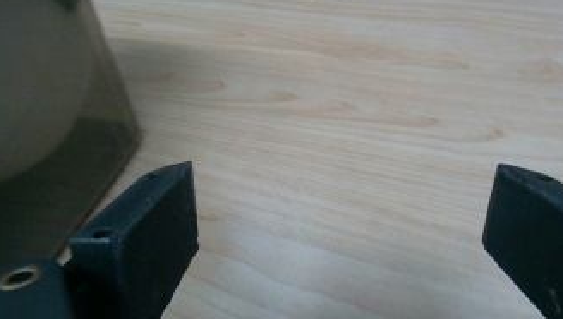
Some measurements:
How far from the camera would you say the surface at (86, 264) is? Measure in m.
0.065

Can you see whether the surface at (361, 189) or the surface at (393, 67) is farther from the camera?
surface at (393, 67)

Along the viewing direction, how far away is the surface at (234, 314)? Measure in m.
0.143

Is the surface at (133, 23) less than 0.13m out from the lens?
no

